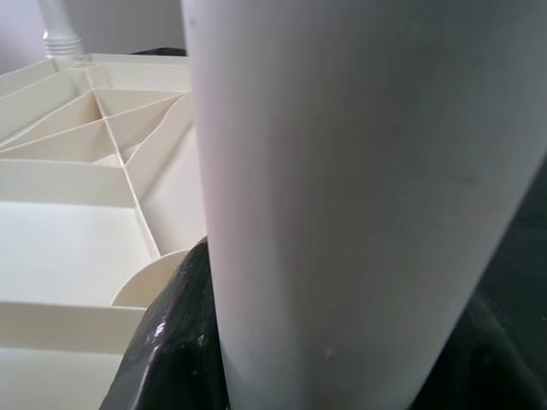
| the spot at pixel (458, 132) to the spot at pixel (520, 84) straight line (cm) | 1 |
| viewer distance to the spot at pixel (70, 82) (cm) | 38 |
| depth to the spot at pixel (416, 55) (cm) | 4 |
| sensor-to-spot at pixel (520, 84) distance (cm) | 4 |
